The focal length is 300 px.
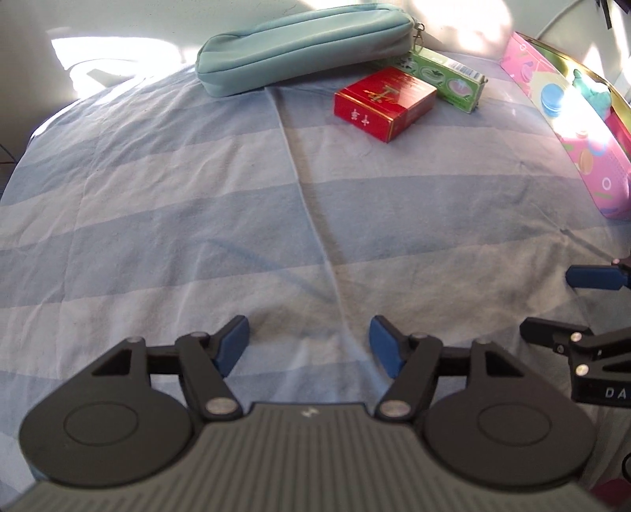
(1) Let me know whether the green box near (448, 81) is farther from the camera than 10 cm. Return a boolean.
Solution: True
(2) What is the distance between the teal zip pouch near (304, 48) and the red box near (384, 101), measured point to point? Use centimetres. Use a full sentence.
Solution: The red box near (384, 101) lies at a distance from the teal zip pouch near (304, 48) of about 9 cm.
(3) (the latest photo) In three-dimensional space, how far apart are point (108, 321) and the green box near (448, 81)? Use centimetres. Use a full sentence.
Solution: The distance separating point (108, 321) and the green box near (448, 81) is roughly 36 cm.
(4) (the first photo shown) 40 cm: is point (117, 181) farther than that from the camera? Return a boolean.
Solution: False
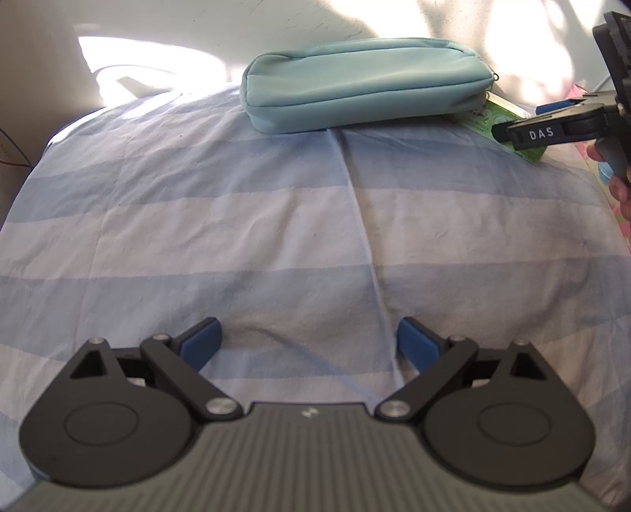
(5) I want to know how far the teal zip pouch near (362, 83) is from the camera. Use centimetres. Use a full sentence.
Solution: The camera is separated from the teal zip pouch near (362, 83) by 19 cm.
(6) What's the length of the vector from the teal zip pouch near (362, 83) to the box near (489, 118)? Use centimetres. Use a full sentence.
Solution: Measured point to point, the teal zip pouch near (362, 83) and the box near (489, 118) are 13 cm apart.
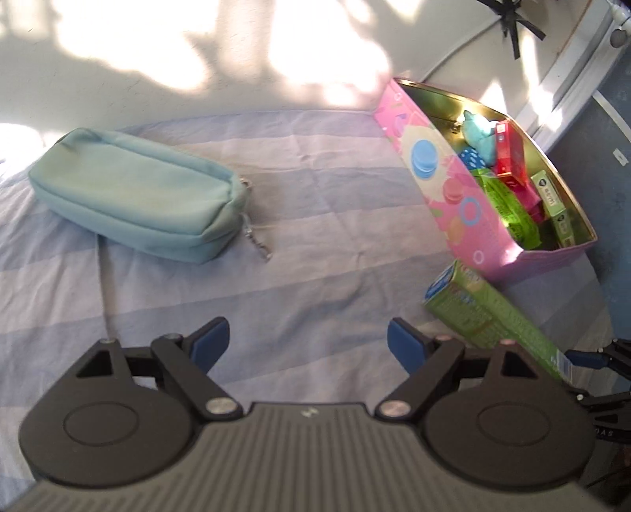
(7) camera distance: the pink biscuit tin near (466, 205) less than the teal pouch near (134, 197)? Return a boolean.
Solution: False
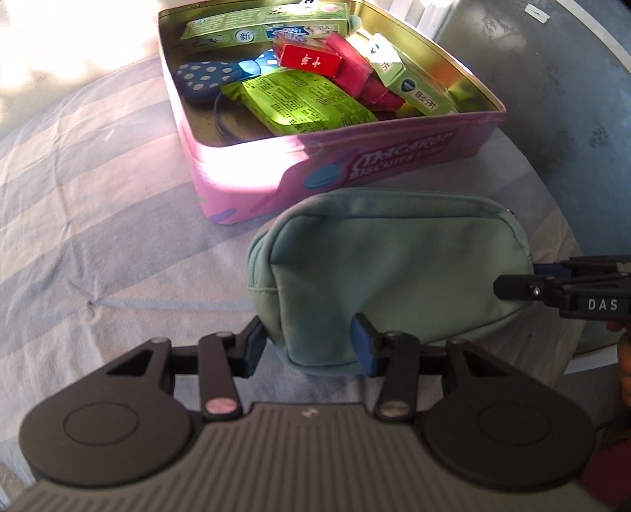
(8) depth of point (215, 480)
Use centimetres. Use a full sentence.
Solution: Point (215, 480) appears at a camera distance of 4 cm.
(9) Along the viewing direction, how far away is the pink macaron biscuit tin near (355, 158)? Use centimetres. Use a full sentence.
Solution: From where the picture was taken, the pink macaron biscuit tin near (355, 158) is about 19 cm away.
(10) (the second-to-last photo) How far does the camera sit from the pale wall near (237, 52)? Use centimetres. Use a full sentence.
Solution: The camera sees the pale wall near (237, 52) at a depth of 27 cm.
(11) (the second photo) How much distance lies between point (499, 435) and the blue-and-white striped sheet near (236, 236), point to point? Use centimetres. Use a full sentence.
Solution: Point (499, 435) and the blue-and-white striped sheet near (236, 236) are 17 cm apart.
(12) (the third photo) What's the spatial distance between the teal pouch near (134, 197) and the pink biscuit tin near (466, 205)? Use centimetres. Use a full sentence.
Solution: The distance from the teal pouch near (134, 197) to the pink biscuit tin near (466, 205) is 30 cm.
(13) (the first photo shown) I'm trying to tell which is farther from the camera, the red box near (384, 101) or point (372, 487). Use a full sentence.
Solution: Checking the red box near (384, 101) against point (372, 487), the farther from the camera turns out to be the red box near (384, 101).
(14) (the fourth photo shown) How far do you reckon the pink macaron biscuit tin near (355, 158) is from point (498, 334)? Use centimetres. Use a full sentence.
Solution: The vector from the pink macaron biscuit tin near (355, 158) to point (498, 334) has a length of 18 cm.
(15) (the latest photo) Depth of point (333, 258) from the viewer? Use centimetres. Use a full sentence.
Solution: Along the camera's viewing axis, point (333, 258) is 16 cm out.
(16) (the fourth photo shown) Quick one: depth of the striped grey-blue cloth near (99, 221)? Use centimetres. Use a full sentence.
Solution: The striped grey-blue cloth near (99, 221) has a depth from the camera of 18 cm.
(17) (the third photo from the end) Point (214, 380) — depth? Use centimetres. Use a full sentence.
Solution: The camera sees point (214, 380) at a depth of 14 cm.
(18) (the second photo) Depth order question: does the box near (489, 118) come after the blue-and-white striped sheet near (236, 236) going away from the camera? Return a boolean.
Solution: True
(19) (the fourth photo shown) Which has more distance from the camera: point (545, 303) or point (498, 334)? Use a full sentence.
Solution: In terms of distance to the camera, between point (498, 334) and point (545, 303) the larger belongs to point (498, 334).
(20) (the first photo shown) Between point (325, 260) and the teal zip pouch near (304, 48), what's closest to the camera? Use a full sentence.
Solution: For point (325, 260) versus the teal zip pouch near (304, 48), closer to the camera is point (325, 260).
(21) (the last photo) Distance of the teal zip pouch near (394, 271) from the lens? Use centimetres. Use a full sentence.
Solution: The scene depth at the teal zip pouch near (394, 271) is 17 cm.
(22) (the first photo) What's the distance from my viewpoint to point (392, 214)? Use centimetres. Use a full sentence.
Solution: Point (392, 214) lies at roughly 19 cm from the camera.
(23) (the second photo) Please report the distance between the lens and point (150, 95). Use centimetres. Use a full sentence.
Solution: Point (150, 95) has a depth from the camera of 28 cm.
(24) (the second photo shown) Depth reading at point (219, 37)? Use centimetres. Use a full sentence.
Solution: The distance from the camera to point (219, 37) is 24 cm.
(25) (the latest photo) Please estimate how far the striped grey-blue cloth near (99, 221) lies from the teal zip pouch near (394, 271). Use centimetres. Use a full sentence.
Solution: The segment joining the striped grey-blue cloth near (99, 221) and the teal zip pouch near (394, 271) has a length of 21 cm.
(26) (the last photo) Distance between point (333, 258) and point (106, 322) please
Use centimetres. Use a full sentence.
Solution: Point (333, 258) and point (106, 322) sit about 15 cm from each other.
